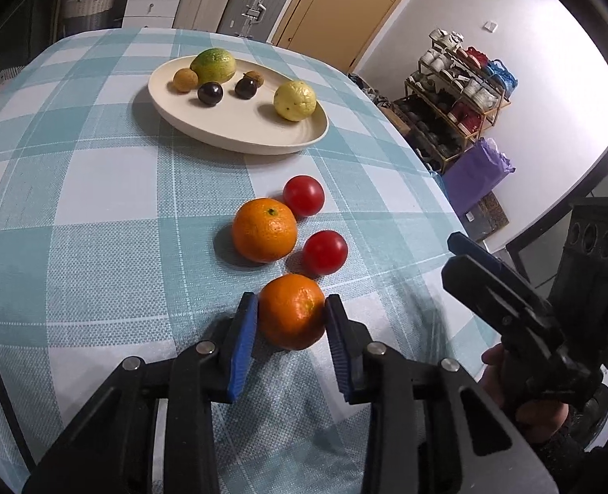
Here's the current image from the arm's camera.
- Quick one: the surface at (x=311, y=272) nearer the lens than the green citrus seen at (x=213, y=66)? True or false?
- True.
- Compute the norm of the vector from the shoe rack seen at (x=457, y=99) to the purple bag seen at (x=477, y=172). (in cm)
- My estimate is 64.0 centimeters.
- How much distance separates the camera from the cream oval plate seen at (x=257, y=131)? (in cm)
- Somewhere near 25.1 centimeters.
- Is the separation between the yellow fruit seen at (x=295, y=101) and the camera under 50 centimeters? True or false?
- True.
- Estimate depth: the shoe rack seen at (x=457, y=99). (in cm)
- 139.9 centimeters.
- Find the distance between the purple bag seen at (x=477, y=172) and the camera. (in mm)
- About 1308 millimeters from the camera.
